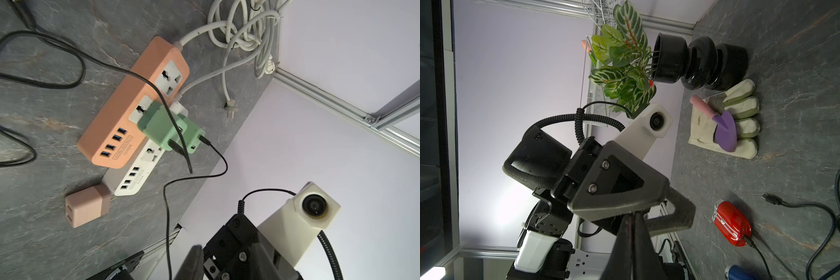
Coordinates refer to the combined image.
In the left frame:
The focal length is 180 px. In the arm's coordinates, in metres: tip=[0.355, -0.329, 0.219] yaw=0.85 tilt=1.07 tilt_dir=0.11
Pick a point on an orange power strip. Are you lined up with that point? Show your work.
Orange power strip: at (133, 108)
Going straight down, the gripper lands at: (33, 87)
Gap right in the picture ≈ 0.049 m
Gap up in the picture ≈ -0.050 m
Picture right, in the arm's axes = (cos(yaw), sin(yaw)) = (cos(0.85), sin(0.85)) = (0.660, 0.751)
Picture up, in the arm's axes = (-sin(yaw), cos(yaw)) = (-0.751, 0.660)
Move = gap right * picture right + gap up * picture up = 0.049 * (0.660, 0.751) + (-0.050) * (-0.751, 0.660) = (0.070, 0.004) m
Goal = tip + move = (0.355, -0.329) + (0.070, 0.004) = (0.425, -0.325) m
Distance to move = sqrt(0.070^2 + 0.004^2) = 0.070 m
Lined up (within 0.02 m)? 0.070 >= 0.02, so no
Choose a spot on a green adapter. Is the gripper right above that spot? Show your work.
Green adapter: at (195, 132)
Going straight down, the gripper lands at: (33, 87)
Gap right in the picture ≈ 0.095 m
Gap up in the picture ≈ -0.110 m
Picture right, in the arm's axes = (cos(yaw), sin(yaw)) = (cos(0.85), sin(0.85)) = (0.660, 0.751)
Picture up, in the arm's axes = (-sin(yaw), cos(yaw)) = (-0.751, 0.660)
Move = gap right * picture right + gap up * picture up = 0.095 * (0.660, 0.751) + (-0.110) * (-0.751, 0.660) = (0.145, -0.001) m
Goal = tip + move = (0.355, -0.329) + (0.145, -0.001) = (0.500, -0.330) m
Distance to move = sqrt(0.145^2 + (-0.001)^2) = 0.145 m
Lined up (within 0.02 m)? 0.145 >= 0.02, so no
